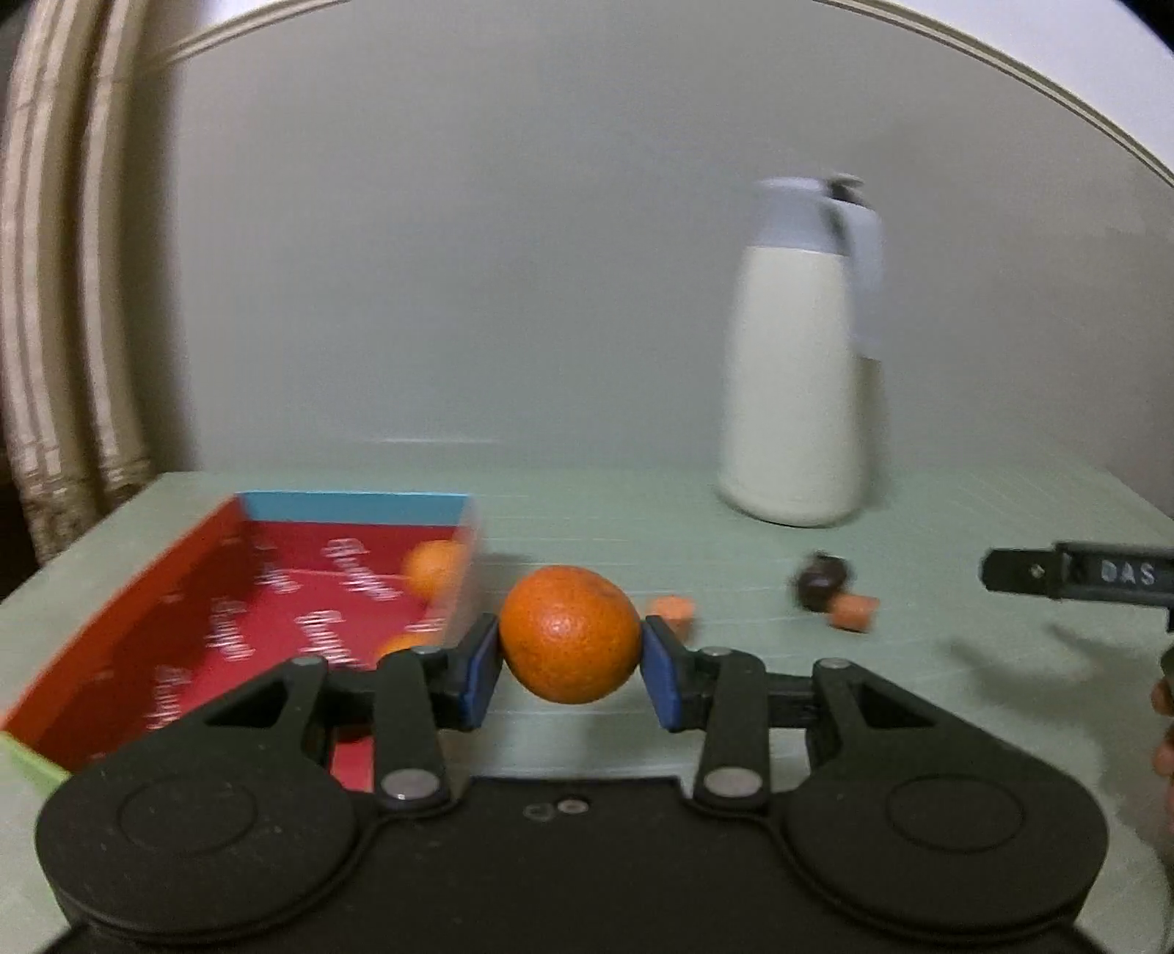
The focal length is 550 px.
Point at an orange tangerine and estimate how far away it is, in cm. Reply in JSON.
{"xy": [569, 635], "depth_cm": 12.9}
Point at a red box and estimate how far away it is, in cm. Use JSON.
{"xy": [184, 588], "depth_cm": 24.3}
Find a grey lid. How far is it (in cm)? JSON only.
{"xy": [789, 218], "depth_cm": 33.3}
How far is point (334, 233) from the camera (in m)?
0.463
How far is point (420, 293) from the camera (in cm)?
48.7
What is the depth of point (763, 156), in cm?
43.1
